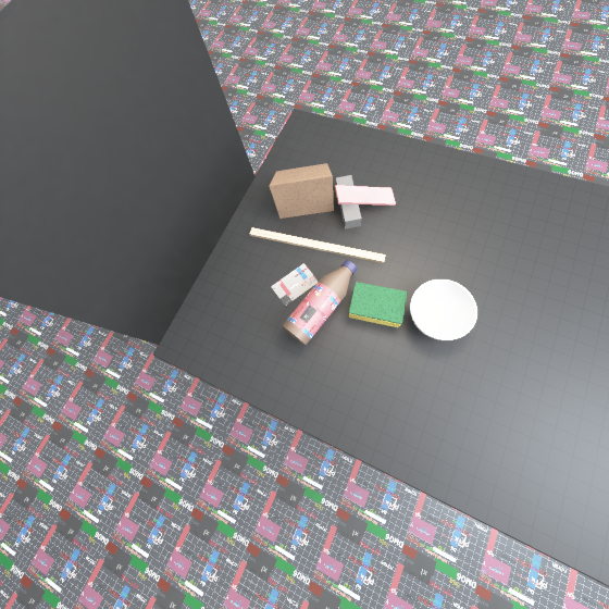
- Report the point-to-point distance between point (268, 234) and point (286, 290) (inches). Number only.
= 5.4
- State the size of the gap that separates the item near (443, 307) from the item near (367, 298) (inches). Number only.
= 0.3
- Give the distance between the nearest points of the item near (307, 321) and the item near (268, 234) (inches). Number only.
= 1.2
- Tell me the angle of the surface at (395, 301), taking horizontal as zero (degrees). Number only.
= 0
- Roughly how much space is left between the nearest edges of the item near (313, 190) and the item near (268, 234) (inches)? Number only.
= 1.6
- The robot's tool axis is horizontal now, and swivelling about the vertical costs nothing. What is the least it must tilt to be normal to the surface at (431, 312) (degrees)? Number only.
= 90
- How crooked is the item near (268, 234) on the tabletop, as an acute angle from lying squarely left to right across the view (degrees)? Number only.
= 16
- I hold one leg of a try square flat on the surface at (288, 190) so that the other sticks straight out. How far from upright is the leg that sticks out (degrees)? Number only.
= 90
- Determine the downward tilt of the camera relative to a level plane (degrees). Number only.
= 71
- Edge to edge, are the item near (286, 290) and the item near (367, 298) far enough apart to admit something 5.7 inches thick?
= no
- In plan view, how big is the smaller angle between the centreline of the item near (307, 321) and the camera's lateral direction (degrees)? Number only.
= 51
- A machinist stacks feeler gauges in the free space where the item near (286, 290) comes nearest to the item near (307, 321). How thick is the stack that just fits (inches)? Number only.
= 0.7
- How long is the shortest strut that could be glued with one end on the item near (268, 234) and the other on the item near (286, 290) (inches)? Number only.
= 1.5
